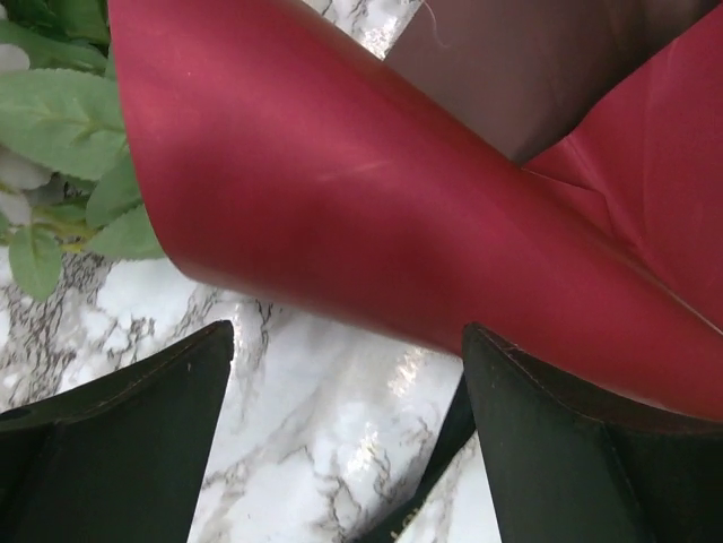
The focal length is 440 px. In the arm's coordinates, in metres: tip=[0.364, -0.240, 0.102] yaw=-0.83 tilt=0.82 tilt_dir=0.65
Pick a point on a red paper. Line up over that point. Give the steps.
Red paper: pixel (305, 181)
Spot straight below the gripper: (342, 322)
Error right in the picture ≈ -0.013 m
Error up in the picture ≈ 0.050 m
Picture right, in the arm's axes = (cos(yaw), sin(yaw)) = (cos(-0.83), sin(-0.83)) = (0.675, -0.738)
Picture up, in the arm's axes = (-sin(yaw), cos(yaw)) = (0.738, 0.675)
Move = error right * picture right + error up * picture up = -0.013 * (0.675, -0.738) + 0.050 * (0.738, 0.675) = (0.028, 0.043) m
Target = tip + move = (0.364, -0.240) + (0.028, 0.043) = (0.392, -0.197) m
Distance to move = sqrt(0.028^2 + 0.043^2) = 0.051 m
Lined up before moving (within 0.02 m)? 0.051 >= 0.02, so no
